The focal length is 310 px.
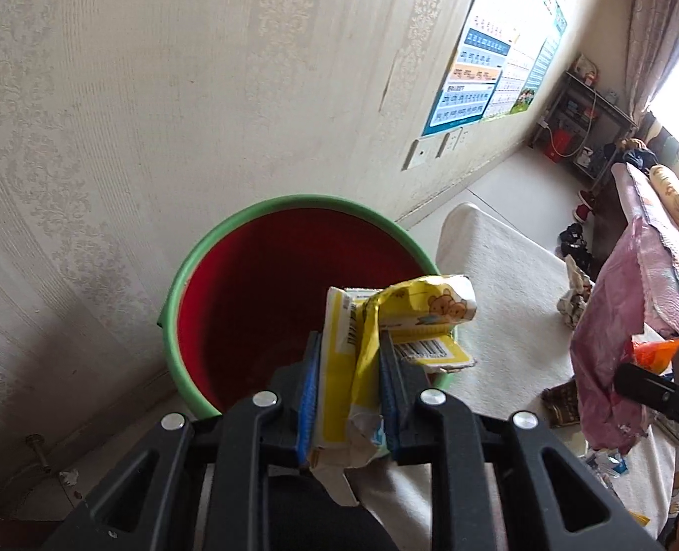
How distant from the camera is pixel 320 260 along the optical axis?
344 mm

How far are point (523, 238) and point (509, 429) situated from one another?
41.7cm

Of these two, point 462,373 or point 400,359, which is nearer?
point 400,359

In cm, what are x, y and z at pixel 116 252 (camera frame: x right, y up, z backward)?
(-25.9, 2.4, -28.5)

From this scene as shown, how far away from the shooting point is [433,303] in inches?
5.50

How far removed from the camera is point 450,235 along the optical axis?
42.0 centimetres

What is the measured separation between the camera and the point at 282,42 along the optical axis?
0.820 feet

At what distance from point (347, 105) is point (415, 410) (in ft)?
1.420

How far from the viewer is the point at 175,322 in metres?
0.211

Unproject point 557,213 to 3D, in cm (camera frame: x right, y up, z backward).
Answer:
(124.8, 34.3, -140.0)

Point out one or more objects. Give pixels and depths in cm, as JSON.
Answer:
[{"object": "green bin", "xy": [194, 270], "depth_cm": 24.9}, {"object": "yellow carton", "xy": [353, 344], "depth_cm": 11.4}]

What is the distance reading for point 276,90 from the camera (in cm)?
29.8

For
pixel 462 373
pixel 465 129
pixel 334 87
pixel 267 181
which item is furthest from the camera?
pixel 465 129

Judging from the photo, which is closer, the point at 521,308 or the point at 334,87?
the point at 521,308

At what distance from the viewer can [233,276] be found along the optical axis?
0.309 m

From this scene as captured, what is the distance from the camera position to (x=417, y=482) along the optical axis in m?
0.189

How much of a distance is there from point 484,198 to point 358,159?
0.995 meters

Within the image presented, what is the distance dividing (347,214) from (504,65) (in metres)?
0.839
